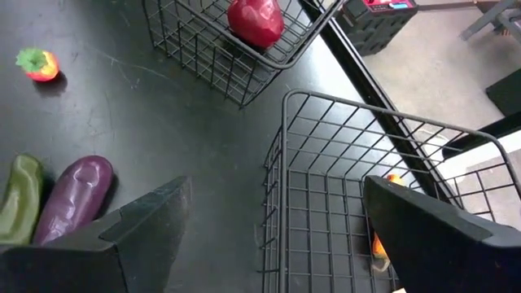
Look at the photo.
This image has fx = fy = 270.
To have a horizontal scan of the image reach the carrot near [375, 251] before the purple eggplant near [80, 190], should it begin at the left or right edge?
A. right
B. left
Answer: A
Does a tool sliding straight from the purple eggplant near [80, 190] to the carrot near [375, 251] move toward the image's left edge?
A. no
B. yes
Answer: A
